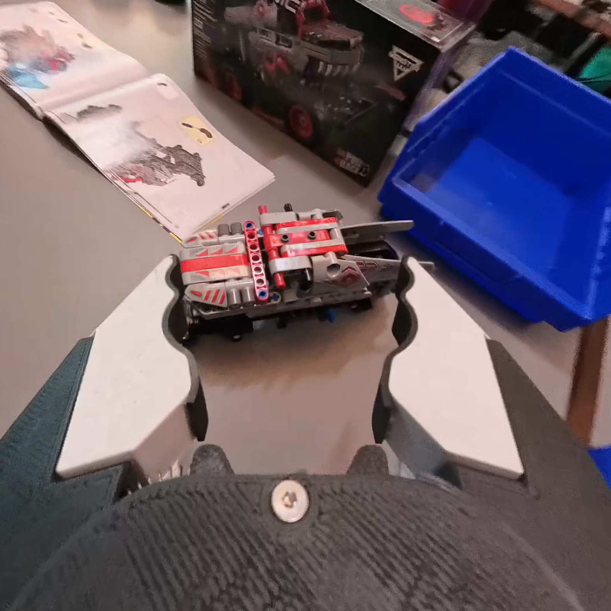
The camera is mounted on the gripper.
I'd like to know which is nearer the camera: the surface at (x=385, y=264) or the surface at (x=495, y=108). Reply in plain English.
Pretty sure it's the surface at (x=385, y=264).
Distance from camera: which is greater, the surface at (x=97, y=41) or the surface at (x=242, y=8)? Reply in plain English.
The surface at (x=97, y=41) is farther.
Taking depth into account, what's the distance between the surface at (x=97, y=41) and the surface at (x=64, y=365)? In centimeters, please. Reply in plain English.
They're about 46.6 cm apart.
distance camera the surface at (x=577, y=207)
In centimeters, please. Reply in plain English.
Its depth is about 42.0 cm.
